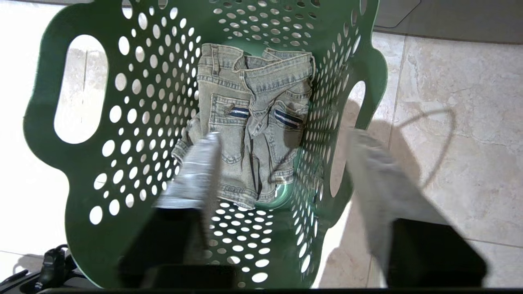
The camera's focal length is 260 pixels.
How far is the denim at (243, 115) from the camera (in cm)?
47.2
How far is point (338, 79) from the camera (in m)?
0.319
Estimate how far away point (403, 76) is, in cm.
53.0
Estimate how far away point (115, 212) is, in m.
0.337
